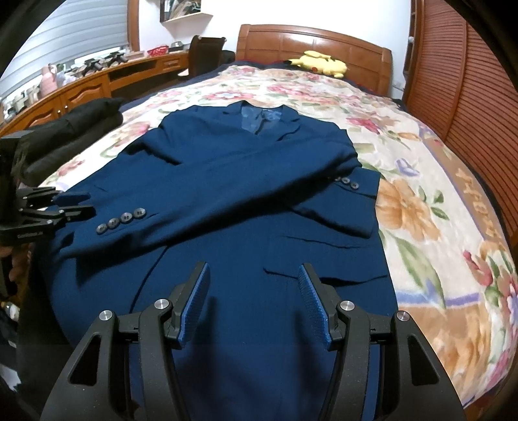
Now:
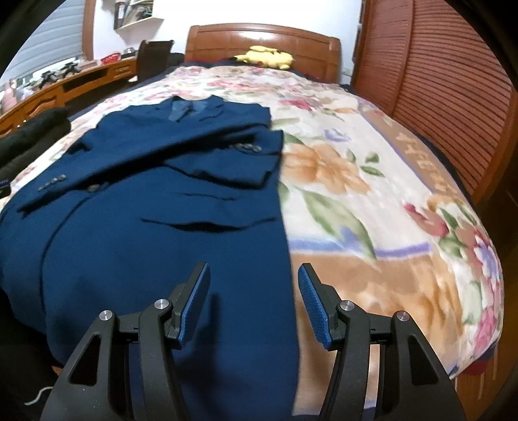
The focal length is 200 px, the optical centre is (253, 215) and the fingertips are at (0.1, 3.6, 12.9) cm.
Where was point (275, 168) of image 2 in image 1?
[374, 212]
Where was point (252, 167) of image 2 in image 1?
[358, 212]
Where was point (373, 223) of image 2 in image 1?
[443, 273]
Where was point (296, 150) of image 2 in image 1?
[382, 187]
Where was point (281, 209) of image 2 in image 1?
[386, 261]
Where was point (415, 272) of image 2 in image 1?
[467, 319]
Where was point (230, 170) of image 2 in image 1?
[339, 213]
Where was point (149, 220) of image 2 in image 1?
[274, 271]
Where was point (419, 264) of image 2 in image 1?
[471, 312]
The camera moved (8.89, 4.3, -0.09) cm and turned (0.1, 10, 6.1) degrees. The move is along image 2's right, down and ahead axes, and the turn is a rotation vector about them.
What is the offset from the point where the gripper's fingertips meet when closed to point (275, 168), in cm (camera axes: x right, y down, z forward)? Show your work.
In image 1: (374, 212)
Lens distortion: too large to triangulate
Depth ≈ 25.8 cm
Right of the camera ≈ 2.9 cm
Down from the camera ≈ -6.2 cm
From the fingertips = (right, down, depth) − fingertips = (2.9, -6.2, 25.8) − (0.1, 3.6, 12.9) = (2.8, -9.8, 12.9) cm
Would the fingertips close on that exact spot? no
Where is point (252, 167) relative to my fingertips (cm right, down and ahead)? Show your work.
In image 1: (358, 212)
Lens distortion: too large to triangulate
Depth ≈ 24.2 cm
Right of the camera = (x − centre x) × depth ÷ focal length = (252 − 253) × 24.2 ÷ 200 = -0.1 cm
Down from the camera = (y − centre y) × depth ÷ focal length = (167 − 215) × 24.2 ÷ 200 = -5.8 cm
From the fingertips = (right, down, depth) − fingertips = (-0.1, -5.8, 24.2) − (0.1, 3.6, 12.9) = (-0.2, -9.4, 11.3) cm
Would the fingertips close on that exact spot? no
